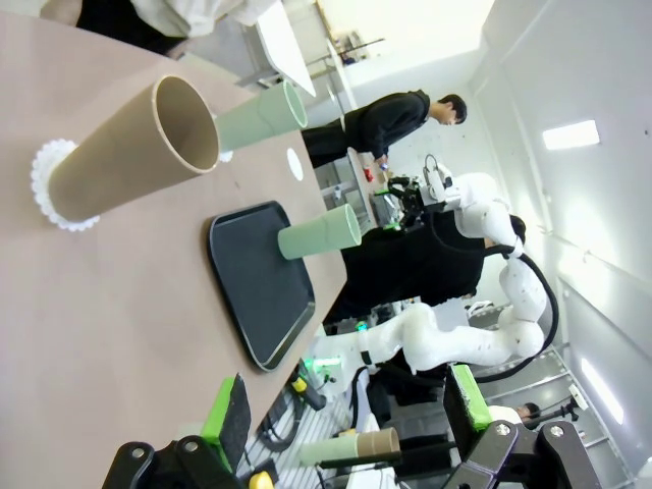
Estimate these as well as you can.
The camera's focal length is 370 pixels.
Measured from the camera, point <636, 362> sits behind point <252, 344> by one hundred seventy-six centimetres.
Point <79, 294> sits twenty-nine centimetres from the camera.
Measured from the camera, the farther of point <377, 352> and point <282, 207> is point <377, 352>.
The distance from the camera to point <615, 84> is one hundred eighty-eight centimetres.
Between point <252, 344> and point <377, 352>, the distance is sixty centimetres.
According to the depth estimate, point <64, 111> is thirty-one centimetres from the camera.
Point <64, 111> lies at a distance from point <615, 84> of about three hundred five centimetres.
